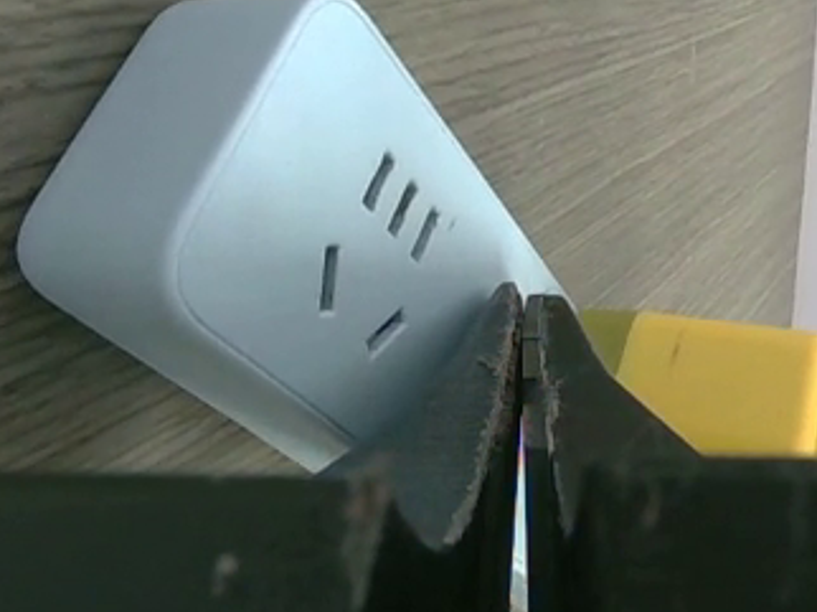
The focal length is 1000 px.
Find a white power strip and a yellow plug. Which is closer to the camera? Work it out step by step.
White power strip: pixel (265, 217), depth: about 10.6 cm
Yellow plug: pixel (749, 392), depth: about 15.2 cm
Compare the depths: 10.6 < 15.2
Closer: white power strip
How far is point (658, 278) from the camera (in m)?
0.310
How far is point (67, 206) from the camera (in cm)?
10.5
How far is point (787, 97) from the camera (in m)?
0.430
